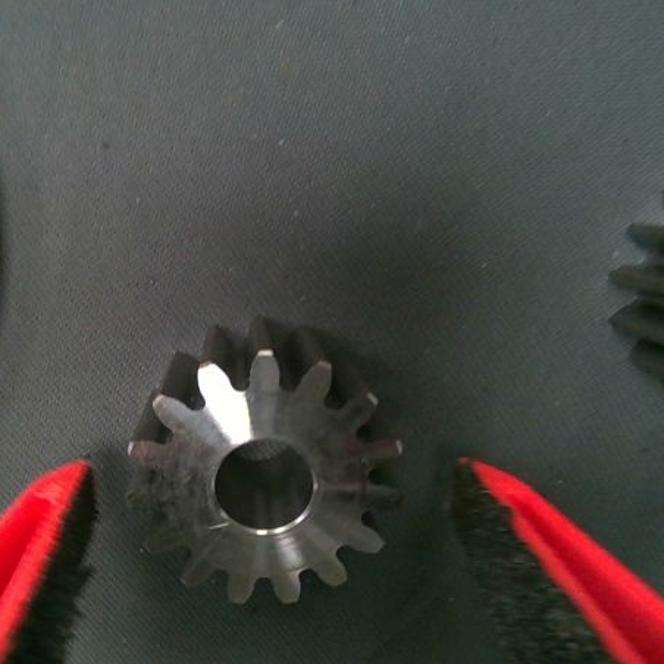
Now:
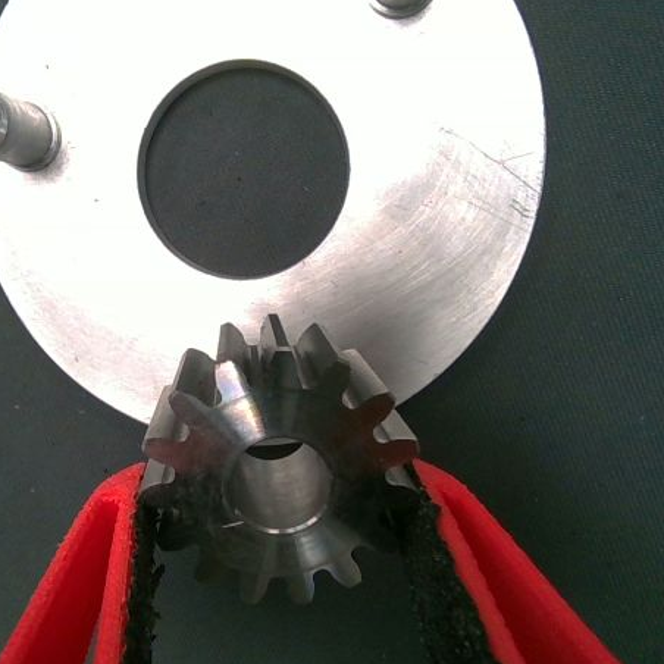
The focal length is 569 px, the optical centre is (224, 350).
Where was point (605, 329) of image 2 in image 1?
[143, 327]
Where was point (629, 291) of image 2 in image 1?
[155, 271]
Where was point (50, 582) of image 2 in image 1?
on the gripper
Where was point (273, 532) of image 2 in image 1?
moved
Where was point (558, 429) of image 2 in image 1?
[131, 463]
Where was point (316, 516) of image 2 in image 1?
moved
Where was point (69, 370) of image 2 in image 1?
out of view
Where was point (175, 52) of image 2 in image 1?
out of view
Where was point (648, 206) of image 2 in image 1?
[140, 155]
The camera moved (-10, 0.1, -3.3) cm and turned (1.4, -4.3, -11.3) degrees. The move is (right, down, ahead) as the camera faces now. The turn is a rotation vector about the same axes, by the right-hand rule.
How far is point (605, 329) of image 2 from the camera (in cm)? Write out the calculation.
In image 1: (143, 327)
Lens distortion: small
With the camera's turn undone = (143, 327) rotated by (-1.4, 4.3, 11.3) degrees = (191, 330)
Parallax in x = 191 - 605 = -414 px
Pixels from centre = 191 - 224 = -33 px
Depth = (focal length * move right - pixels from centre * move ahead) / parallax = (569 * (-10) - (-33) * (-3.3)) / (-414) = (-5690 - 108.9) / (-414) = -5798.9 / (-414) = 14.0 cm
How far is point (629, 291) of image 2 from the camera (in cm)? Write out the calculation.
In image 1: (155, 271)
Lens distortion: too large to triangulate
Depth by eye: about 13.6 cm
